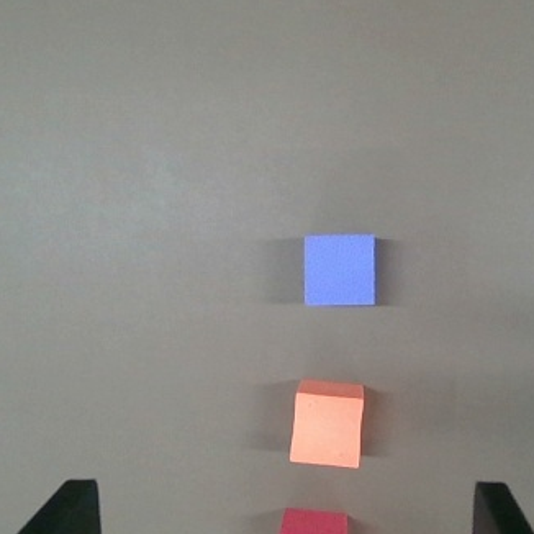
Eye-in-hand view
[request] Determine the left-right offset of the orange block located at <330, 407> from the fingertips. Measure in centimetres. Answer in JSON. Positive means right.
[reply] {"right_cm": 1.3}
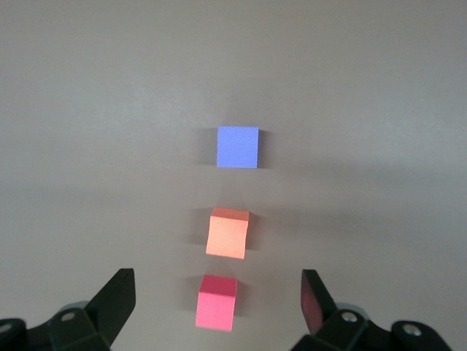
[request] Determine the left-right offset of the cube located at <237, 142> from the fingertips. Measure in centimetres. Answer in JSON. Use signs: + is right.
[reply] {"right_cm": 1.2}
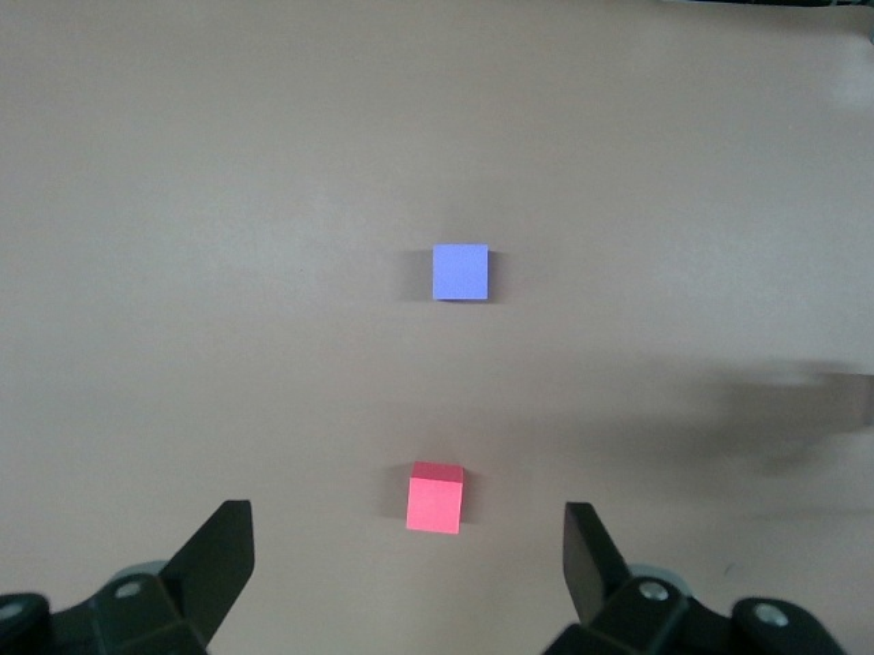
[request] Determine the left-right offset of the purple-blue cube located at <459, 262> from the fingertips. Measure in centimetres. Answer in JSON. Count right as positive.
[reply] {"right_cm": 3.0}
